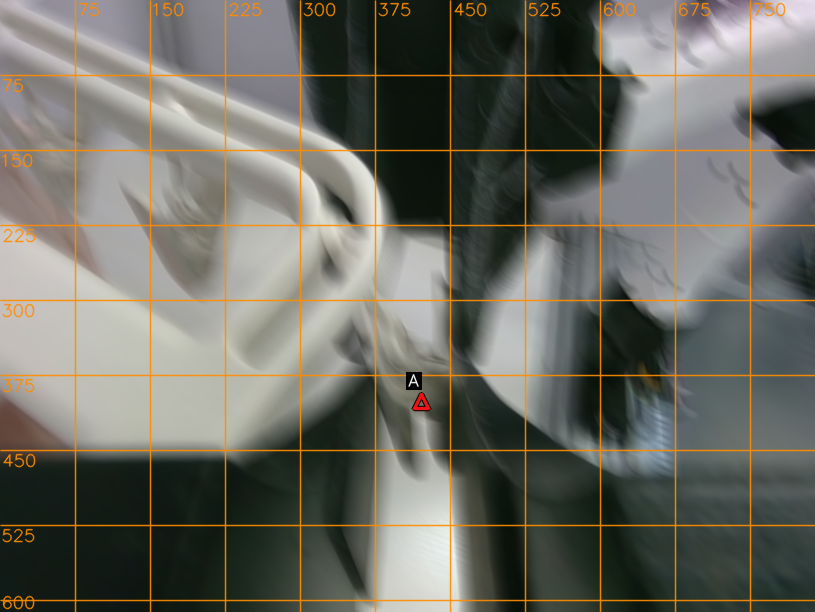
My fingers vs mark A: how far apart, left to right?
Right 0.1 centimetres.
